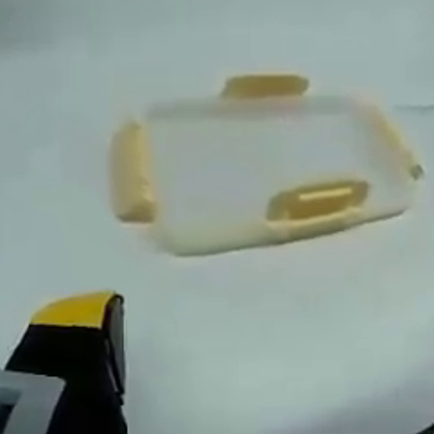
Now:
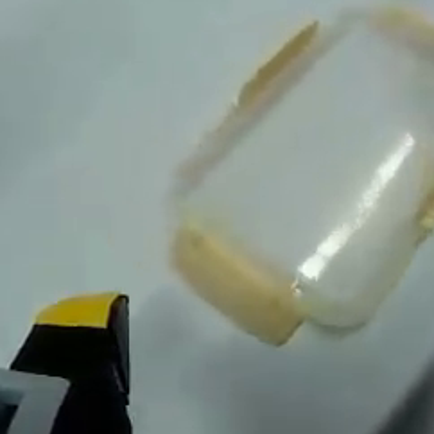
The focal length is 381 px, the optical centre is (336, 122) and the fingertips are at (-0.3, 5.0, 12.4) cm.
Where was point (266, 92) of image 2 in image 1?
[243, 102]
